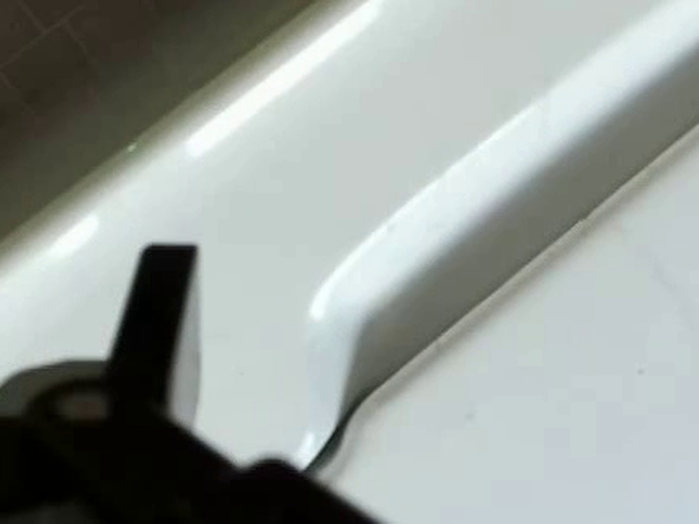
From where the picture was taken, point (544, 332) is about 10.7 in away.
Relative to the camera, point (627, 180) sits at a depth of 11.1 in.
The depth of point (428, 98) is 10.2 in.
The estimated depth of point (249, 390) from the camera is 10.2 in.
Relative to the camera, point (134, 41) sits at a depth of 45.6 in.
